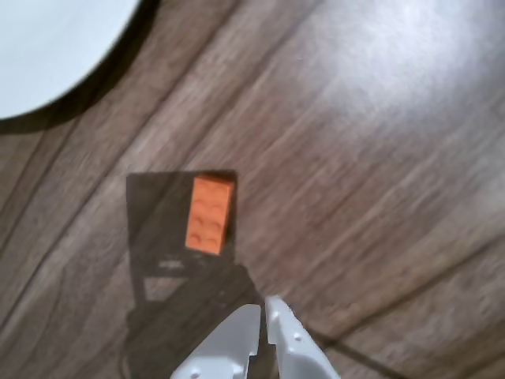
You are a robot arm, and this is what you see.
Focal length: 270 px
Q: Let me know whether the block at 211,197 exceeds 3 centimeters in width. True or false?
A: False.
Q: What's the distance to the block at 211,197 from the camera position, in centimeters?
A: 13.1
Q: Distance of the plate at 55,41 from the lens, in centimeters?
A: 12.9
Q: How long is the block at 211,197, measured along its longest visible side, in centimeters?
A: 3.7
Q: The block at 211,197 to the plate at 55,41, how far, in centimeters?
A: 10.4
